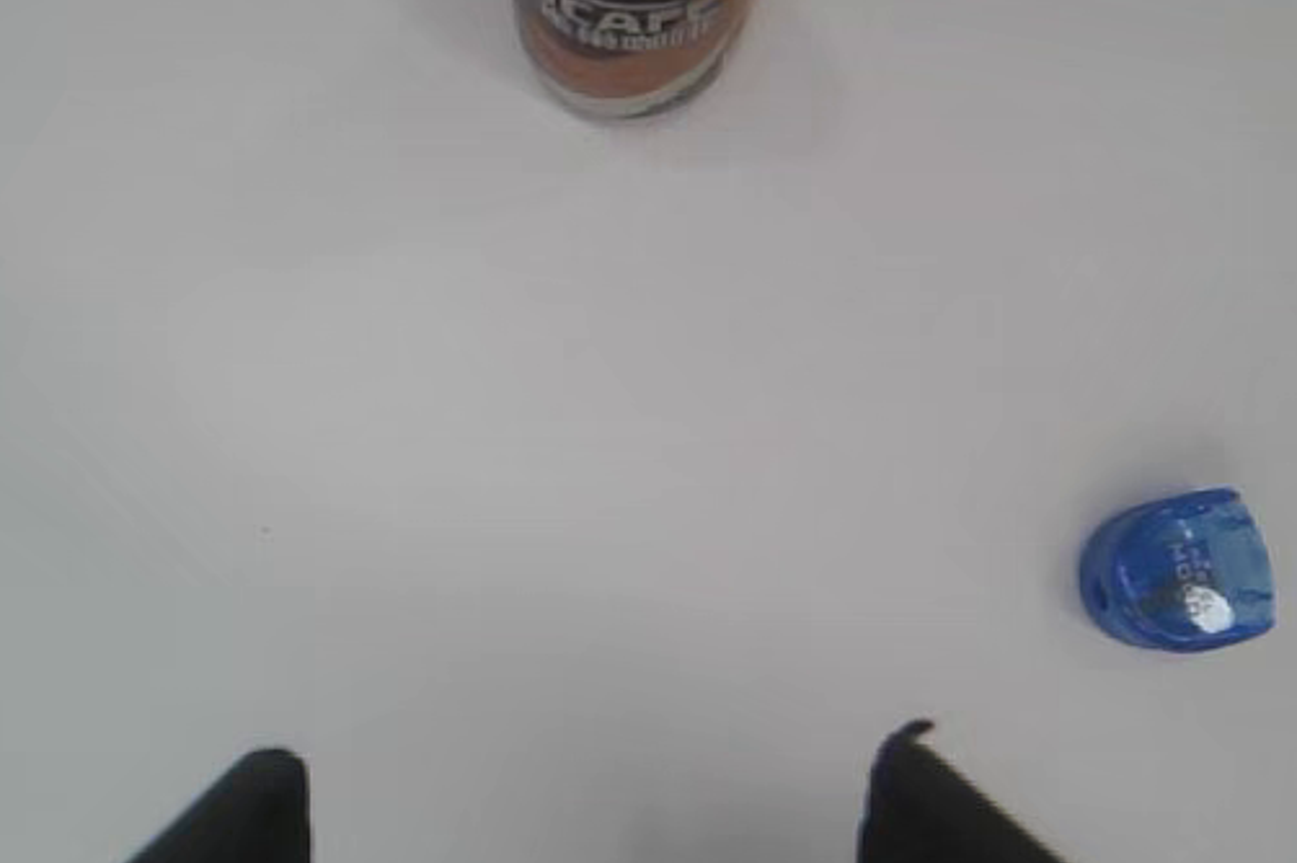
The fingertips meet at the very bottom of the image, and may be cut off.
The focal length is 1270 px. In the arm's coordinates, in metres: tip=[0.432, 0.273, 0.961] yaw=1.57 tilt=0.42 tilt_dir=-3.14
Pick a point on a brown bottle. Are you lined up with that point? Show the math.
Brown bottle: at (629, 9)
Spot straight below the gripper: (580, 672)
Error right in the image ≈ 0.009 m
Error up in the image ≈ 0.139 m
Image right, in the arm's axes = (cos(yaw), sin(yaw)) = (cos(1.57), sin(1.57)) = (0.001, 1.000)
Image up, in the arm's axes = (-sin(yaw), cos(yaw)) = (-1.000, 0.001)
Move = error right × image right + error up × image up = 0.009 × (0.001, 1.000) + 0.139 × (-1.000, 0.001) = (-0.139, 0.009) m
New position = tip + move = (0.432, 0.273) + (-0.139, 0.009) = (0.293, 0.282) m
Length of the move = √((-0.139)² + 0.009²) = 0.139 m
Lined up (within 0.02 m)? 0.139 ≥ 0.02, so no
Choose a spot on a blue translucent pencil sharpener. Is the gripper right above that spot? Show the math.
Blue translucent pencil sharpener: at (1174, 572)
Spot straight below the gripper: (580, 672)
Error right in the image ≈ 0.138 m
Error up in the image ≈ 0.026 m
Image right, in the arm's axes = (cos(yaw), sin(yaw)) = (cos(1.57), sin(1.57)) = (0.001, 1.000)
Image up, in the arm's axes = (-sin(yaw), cos(yaw)) = (-1.000, 0.001)
Move = error right × image right + error up × image up = 0.138 × (0.001, 1.000) + 0.026 × (-1.000, 0.001) = (-0.026, 0.138) m
New position = tip + move = (0.432, 0.273) + (-0.026, 0.138) = (0.406, 0.411) m
Length of the move = √((-0.026)² + 0.138²) = 0.140 m
Lined up (within 0.02 m)? 0.140 ≥ 0.02, so no
